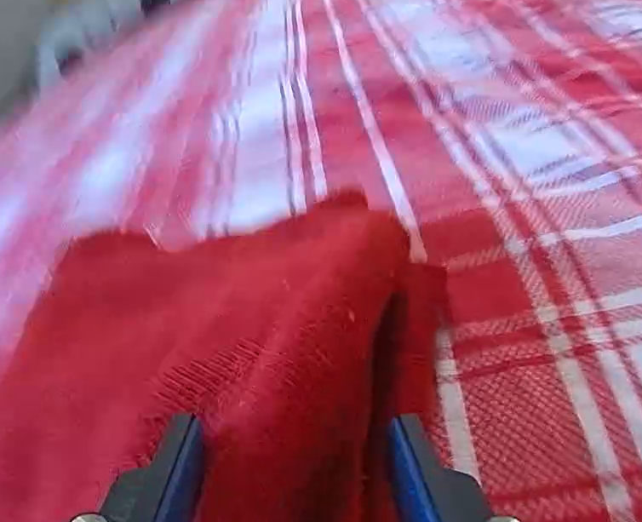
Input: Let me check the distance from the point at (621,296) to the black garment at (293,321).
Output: I don't see a black garment.
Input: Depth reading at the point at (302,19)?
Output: 60.6 centimeters.
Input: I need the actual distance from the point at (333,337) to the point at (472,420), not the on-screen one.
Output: 5.5 centimeters.
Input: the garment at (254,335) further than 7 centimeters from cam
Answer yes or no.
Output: Yes.
